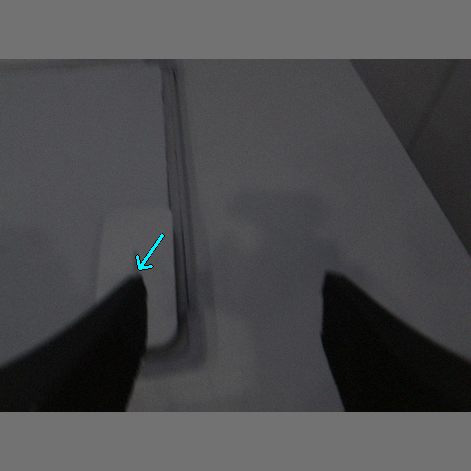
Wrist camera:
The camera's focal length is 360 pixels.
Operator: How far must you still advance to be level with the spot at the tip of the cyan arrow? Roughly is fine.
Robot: Moving straight along its axis, the tool tip reaches the level of the spot at the tip of the cyan arrow after 16 cm.
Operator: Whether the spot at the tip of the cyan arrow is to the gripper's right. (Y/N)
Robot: N
